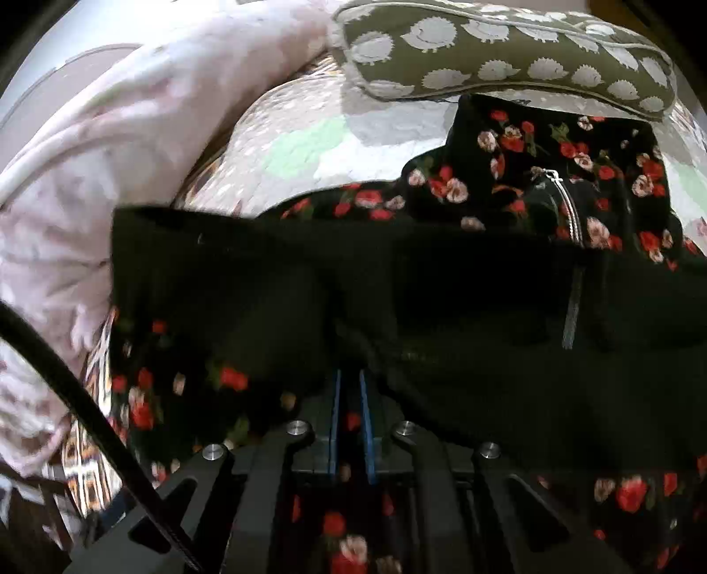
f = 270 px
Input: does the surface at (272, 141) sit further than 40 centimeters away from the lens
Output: no
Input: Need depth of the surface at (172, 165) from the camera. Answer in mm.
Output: I'd say 269 millimeters.
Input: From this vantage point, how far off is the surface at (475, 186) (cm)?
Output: Its depth is about 12.5 centimeters.
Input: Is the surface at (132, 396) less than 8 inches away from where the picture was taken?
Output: yes
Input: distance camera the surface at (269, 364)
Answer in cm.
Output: The surface at (269, 364) sits about 11.1 centimeters away.
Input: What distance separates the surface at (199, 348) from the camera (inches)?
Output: I'd say 4.7 inches.
